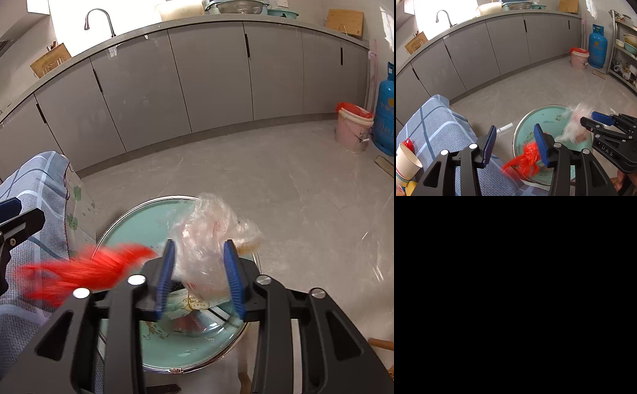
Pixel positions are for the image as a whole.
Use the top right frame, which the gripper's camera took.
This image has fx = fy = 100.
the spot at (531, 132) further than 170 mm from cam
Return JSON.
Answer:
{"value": true}
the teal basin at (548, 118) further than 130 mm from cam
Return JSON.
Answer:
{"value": true}
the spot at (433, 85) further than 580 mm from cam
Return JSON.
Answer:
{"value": true}
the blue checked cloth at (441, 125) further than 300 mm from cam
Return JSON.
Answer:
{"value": false}
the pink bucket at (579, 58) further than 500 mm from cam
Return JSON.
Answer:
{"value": true}
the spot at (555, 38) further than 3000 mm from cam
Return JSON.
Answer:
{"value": false}
